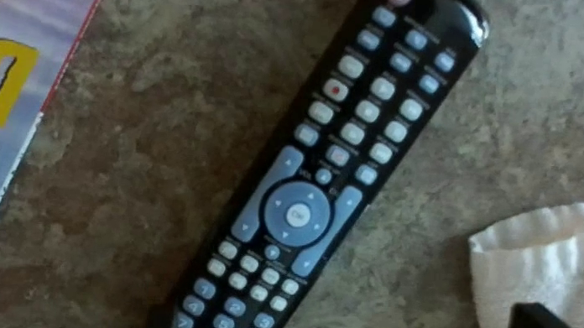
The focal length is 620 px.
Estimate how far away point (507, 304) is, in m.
0.26
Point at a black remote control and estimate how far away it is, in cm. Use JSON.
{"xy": [412, 35], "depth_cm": 21.1}
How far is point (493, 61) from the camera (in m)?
0.25
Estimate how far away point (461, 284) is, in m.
0.28
